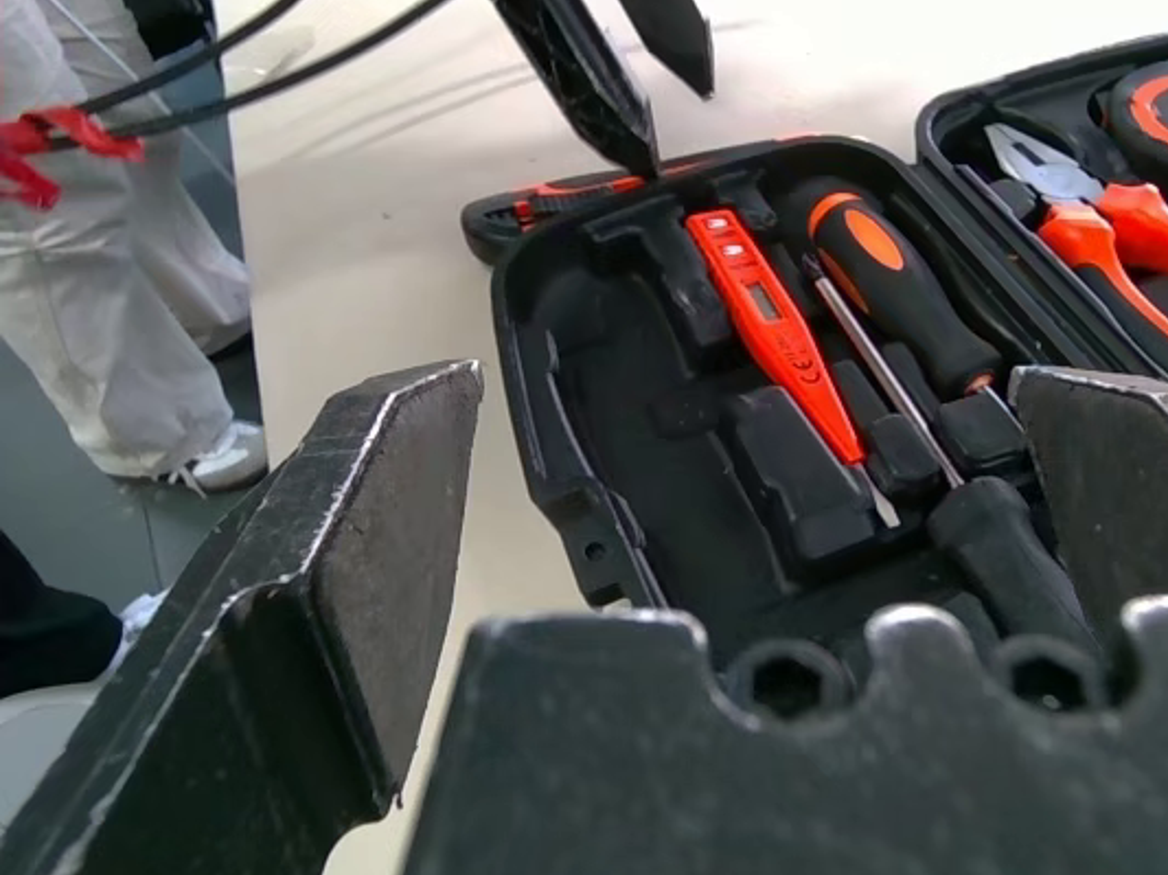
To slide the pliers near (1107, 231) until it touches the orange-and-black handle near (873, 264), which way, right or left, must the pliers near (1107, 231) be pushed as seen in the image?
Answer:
Left.
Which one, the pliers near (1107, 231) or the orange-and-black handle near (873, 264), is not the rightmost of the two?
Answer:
The orange-and-black handle.
